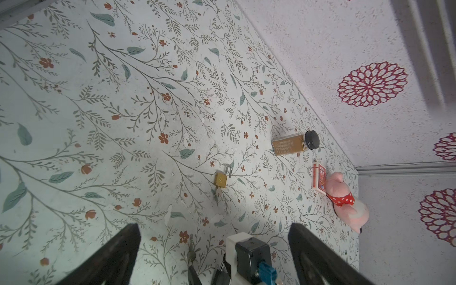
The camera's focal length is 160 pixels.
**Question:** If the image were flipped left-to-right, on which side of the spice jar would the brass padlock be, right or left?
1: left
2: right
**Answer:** 2

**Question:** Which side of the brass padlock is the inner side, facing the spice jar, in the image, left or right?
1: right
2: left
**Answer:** 1

